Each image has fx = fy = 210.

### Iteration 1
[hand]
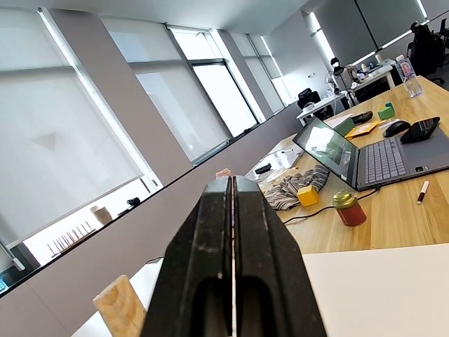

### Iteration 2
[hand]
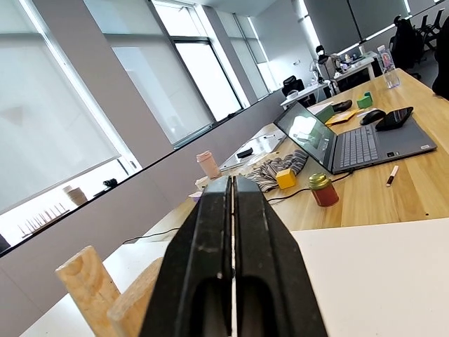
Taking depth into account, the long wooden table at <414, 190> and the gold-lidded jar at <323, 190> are 17.1 cm apart.
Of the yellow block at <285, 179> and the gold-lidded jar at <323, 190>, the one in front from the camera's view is the gold-lidded jar.
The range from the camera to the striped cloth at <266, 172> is 85.0 cm.
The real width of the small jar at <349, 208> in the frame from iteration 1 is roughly 5.0 cm.
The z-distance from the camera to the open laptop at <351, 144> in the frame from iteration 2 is 74.6 cm.
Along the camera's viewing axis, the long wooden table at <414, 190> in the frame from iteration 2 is 43.3 cm out.
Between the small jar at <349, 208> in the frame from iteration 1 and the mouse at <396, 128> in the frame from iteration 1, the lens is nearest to the small jar.
